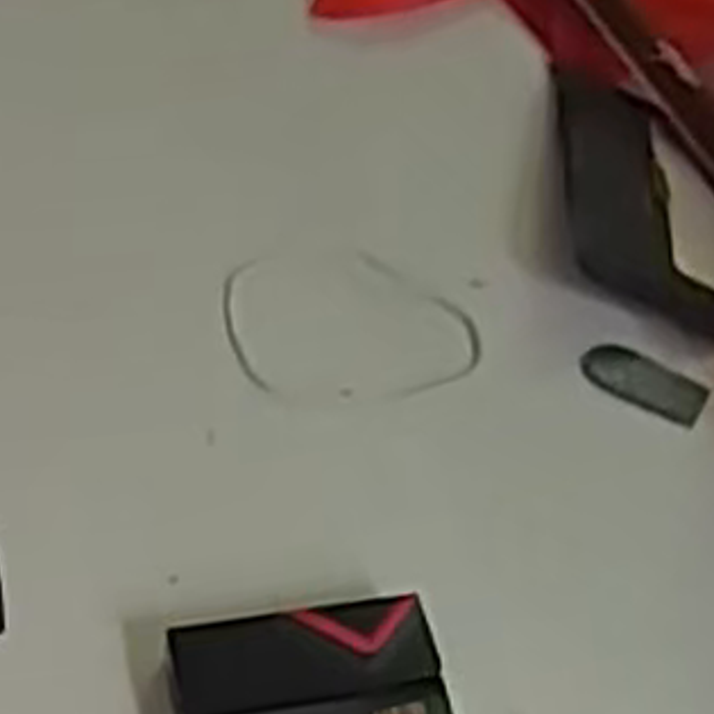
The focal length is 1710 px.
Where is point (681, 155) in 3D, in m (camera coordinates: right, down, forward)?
(0.114, -0.071, 0.608)

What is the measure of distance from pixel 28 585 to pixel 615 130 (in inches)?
10.36

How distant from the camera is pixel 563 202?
0.54 m

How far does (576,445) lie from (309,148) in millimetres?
135

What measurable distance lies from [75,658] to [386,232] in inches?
6.96

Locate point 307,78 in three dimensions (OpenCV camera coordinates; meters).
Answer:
(-0.017, -0.094, 0.583)

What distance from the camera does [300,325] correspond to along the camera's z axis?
0.51m

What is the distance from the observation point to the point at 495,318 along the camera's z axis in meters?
0.53

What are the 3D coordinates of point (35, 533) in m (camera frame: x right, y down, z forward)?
(-0.086, 0.047, 0.454)

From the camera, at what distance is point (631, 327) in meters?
0.53

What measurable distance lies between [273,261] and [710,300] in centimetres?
13.7

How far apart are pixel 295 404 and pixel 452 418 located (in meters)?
0.05

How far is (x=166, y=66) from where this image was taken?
58.6cm

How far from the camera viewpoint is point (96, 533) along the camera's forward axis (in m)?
0.46

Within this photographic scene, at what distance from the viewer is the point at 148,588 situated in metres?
0.45

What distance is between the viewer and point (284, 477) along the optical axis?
47.6 centimetres

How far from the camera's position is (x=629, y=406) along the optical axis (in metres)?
0.51
